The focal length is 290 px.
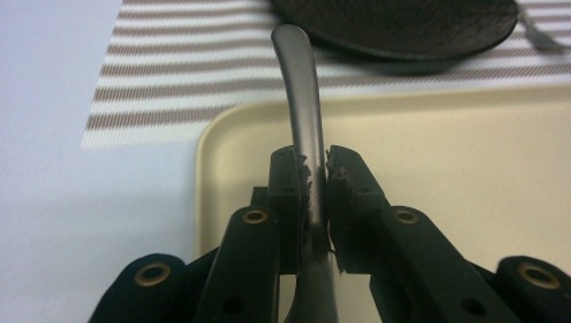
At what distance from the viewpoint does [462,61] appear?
225mm

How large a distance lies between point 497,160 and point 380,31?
12.5 centimetres

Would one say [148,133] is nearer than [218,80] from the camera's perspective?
Yes

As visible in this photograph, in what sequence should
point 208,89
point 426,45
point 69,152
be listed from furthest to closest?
point 426,45, point 208,89, point 69,152

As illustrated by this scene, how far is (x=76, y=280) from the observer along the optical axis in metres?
0.12

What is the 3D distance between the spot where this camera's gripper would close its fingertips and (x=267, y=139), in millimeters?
61

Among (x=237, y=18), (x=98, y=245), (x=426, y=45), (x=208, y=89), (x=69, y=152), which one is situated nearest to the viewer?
(x=98, y=245)

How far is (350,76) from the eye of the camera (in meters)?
0.21

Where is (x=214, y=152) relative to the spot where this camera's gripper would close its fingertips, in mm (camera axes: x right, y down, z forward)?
(-47, -12, 42)

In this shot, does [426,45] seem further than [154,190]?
Yes

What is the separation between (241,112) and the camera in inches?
6.50

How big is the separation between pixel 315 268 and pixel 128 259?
0.09 metres

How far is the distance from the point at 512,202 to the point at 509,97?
0.256ft

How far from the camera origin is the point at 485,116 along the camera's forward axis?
0.19 meters

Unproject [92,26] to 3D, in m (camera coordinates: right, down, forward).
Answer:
(-0.149, -0.105, 0.223)

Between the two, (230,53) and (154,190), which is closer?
(154,190)

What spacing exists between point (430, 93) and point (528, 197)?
3.08 inches

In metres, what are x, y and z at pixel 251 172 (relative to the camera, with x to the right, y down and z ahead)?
(-0.018, 0.006, 0.154)

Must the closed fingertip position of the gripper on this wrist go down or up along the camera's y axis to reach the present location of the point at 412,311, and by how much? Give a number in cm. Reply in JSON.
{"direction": "down", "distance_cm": 2.0}

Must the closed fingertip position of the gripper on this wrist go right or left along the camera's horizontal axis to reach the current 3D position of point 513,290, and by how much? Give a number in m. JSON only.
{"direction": "right", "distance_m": 0.032}

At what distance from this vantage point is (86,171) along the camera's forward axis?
0.504 feet

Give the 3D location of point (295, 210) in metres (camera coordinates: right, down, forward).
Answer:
(0.003, 0.013, 0.076)

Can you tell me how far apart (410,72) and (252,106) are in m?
0.12

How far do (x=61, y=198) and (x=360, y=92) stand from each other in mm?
184

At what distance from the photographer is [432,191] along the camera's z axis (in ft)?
0.51

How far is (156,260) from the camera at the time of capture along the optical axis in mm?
61

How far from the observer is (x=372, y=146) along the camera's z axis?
16.9 cm
